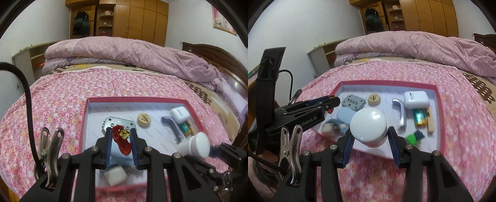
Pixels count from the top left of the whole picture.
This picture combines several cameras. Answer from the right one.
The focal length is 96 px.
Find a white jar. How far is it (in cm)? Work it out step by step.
Position in the image: (368, 126)
Edges: (349, 127), (386, 127)
Size in the image = 386 - 349 = 37 px
Actual size ≈ 4.0 cm
Distance from the camera = focal length · actual size / size in the image = 96 · 4.0 / 37 = 10.4 cm
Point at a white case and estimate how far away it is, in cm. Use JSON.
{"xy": [416, 99], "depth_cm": 17.7}
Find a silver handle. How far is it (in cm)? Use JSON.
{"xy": [402, 111], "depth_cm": 18.3}
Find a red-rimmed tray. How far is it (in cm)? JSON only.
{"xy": [439, 111], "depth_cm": 15.9}
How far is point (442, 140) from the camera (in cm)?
12.1
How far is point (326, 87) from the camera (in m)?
0.36
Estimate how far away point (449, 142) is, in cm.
13.0
